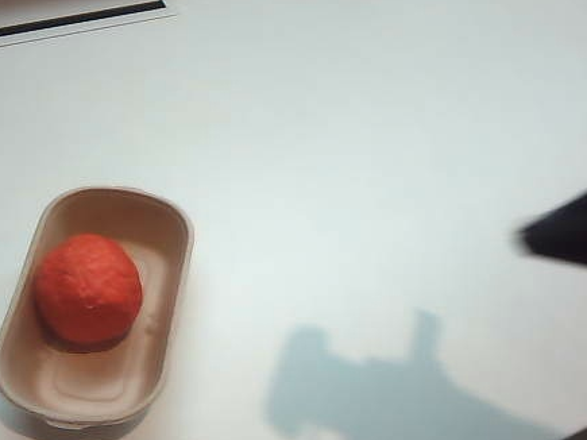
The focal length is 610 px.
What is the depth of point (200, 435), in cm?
43.1
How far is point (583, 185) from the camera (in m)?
0.61
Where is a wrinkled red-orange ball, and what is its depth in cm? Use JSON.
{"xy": [88, 280], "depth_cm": 40.5}
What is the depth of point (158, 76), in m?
0.63
